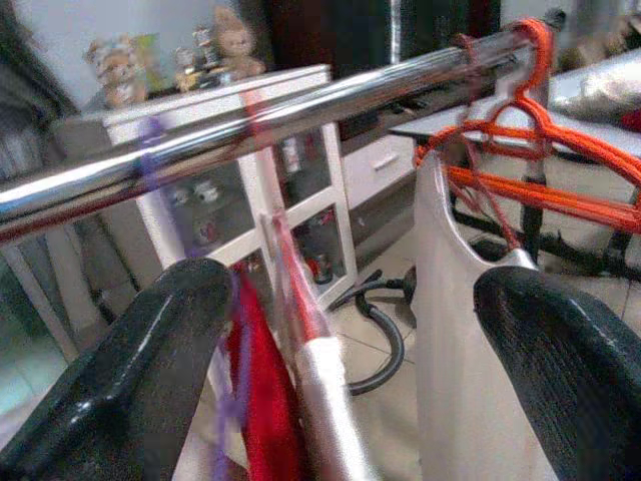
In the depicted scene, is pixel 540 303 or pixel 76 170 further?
pixel 76 170

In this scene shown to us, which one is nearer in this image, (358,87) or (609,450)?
(609,450)

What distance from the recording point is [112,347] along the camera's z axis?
6.5cm

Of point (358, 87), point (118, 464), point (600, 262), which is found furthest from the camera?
point (600, 262)

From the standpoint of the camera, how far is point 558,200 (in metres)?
0.41

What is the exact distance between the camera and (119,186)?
182 mm

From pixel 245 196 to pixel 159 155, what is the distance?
2.905 ft

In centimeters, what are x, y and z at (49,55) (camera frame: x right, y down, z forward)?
(-67.8, -46.0, 99.8)

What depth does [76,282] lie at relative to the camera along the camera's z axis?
1.06 meters

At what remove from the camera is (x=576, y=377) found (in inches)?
2.67

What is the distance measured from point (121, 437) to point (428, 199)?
399 mm

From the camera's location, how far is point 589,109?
2.763 ft

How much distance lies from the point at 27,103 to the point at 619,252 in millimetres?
1363

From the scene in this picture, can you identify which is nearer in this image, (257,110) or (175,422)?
(175,422)

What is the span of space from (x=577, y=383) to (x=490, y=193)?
17.20 inches

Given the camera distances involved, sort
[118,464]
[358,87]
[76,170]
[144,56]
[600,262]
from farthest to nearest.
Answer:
[144,56], [600,262], [358,87], [76,170], [118,464]

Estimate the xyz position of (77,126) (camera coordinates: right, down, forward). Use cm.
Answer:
(-55.9, -26.0, 91.5)

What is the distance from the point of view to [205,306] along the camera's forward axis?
3.47 inches

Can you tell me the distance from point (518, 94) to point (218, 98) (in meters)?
0.78

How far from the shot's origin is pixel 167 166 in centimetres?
19.5

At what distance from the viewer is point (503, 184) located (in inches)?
17.97

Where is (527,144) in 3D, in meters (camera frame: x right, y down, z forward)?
(0.213, -0.101, 0.422)
